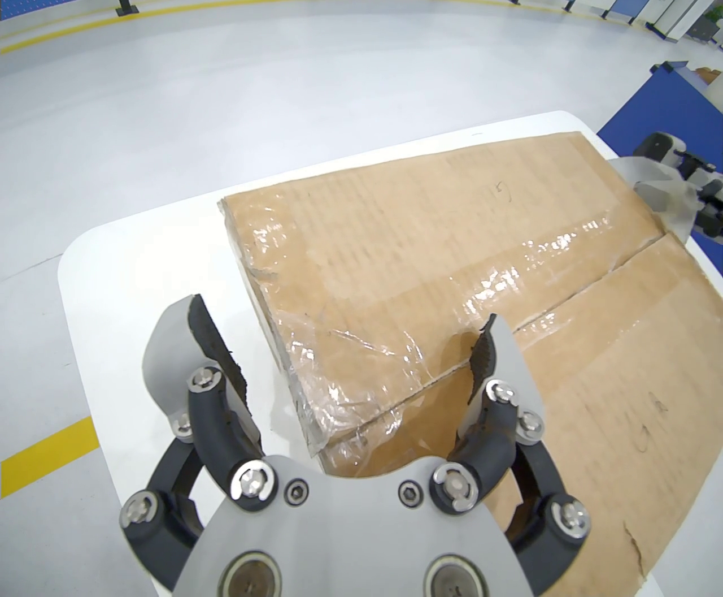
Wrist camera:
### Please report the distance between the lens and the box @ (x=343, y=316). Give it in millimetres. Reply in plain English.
The box @ (x=343, y=316) is at a depth of 116 millimetres.

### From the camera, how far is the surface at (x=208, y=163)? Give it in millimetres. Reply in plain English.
The range from the camera to the surface at (x=208, y=163) is 1164 millimetres.

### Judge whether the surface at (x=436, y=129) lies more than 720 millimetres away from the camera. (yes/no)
yes

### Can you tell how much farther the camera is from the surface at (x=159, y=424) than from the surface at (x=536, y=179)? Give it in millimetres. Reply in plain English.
The depth of the surface at (x=159, y=424) exceeds that of the surface at (x=536, y=179) by 34 millimetres.

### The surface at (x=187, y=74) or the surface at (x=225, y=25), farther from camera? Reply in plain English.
Between the surface at (x=187, y=74) and the surface at (x=225, y=25), the greater distance from the camera belongs to the surface at (x=225, y=25).

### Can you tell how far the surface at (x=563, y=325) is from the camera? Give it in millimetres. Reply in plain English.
Along the camera's viewing axis, the surface at (x=563, y=325) is 138 millimetres out.

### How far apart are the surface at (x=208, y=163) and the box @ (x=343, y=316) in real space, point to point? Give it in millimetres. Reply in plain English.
The vector from the surface at (x=208, y=163) to the box @ (x=343, y=316) has a length of 1372 millimetres.

